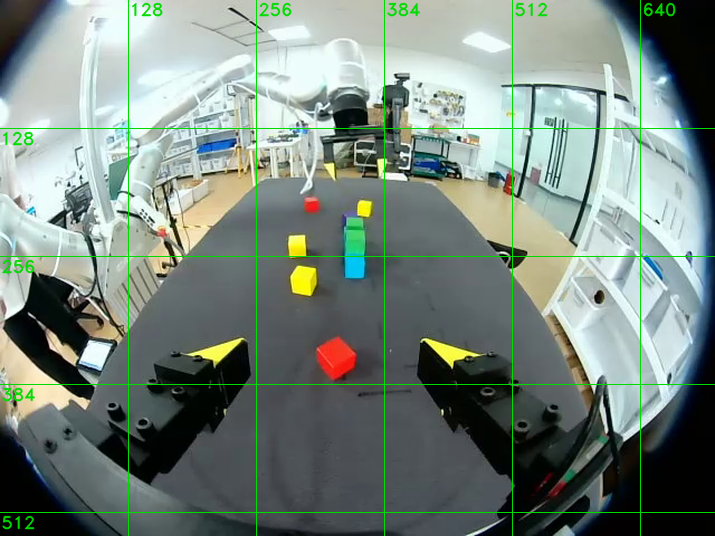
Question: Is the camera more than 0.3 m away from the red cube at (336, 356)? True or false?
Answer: false

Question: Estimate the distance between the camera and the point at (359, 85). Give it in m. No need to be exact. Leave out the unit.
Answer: 0.4

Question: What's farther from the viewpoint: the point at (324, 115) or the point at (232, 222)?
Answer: point at (232, 222)

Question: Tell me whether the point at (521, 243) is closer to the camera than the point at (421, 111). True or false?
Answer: true

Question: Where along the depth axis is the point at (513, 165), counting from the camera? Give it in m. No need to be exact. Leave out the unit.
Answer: 3.6

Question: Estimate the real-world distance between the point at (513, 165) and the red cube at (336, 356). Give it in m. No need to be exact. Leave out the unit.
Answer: 5.2

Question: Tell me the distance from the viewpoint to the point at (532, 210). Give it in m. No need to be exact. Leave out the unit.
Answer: 3.0

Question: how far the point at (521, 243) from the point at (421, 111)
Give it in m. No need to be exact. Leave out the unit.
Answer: 3.2

